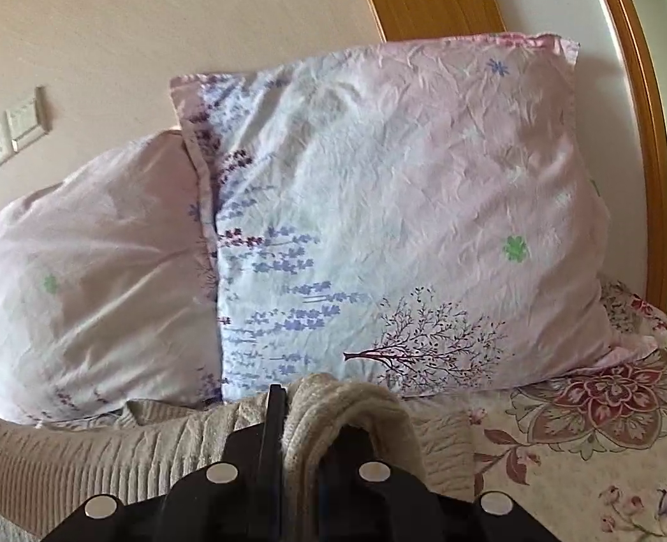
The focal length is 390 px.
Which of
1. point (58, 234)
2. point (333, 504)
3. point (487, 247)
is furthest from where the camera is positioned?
point (58, 234)

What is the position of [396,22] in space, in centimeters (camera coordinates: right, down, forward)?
(8.3, -30.4, 40.9)

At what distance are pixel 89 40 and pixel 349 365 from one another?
0.594 m

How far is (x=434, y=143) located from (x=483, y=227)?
3.55 inches

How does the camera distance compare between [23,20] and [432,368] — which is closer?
[432,368]

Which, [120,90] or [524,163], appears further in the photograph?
[120,90]

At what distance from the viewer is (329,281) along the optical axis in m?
0.360

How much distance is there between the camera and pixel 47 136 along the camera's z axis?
0.482 metres

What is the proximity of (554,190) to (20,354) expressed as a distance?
650 millimetres

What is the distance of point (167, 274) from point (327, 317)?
7.69 inches

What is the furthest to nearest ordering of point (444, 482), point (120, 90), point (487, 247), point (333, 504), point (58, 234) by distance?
1. point (120, 90)
2. point (58, 234)
3. point (487, 247)
4. point (444, 482)
5. point (333, 504)

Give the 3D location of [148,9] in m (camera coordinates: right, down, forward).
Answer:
(-0.254, -0.386, 0.432)

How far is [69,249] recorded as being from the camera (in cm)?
38.9

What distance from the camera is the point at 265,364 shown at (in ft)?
1.236

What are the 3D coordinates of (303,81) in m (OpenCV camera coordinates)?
(-0.029, -0.209, 0.398)

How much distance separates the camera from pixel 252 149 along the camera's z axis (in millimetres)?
411

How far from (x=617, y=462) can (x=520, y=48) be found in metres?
0.428

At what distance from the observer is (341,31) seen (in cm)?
43.0

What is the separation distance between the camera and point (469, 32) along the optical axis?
0.403 metres

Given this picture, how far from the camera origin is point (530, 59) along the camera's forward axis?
36.4 centimetres

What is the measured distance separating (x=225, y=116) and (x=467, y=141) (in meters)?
0.273

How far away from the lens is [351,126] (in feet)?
1.226

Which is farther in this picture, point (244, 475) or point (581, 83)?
point (581, 83)
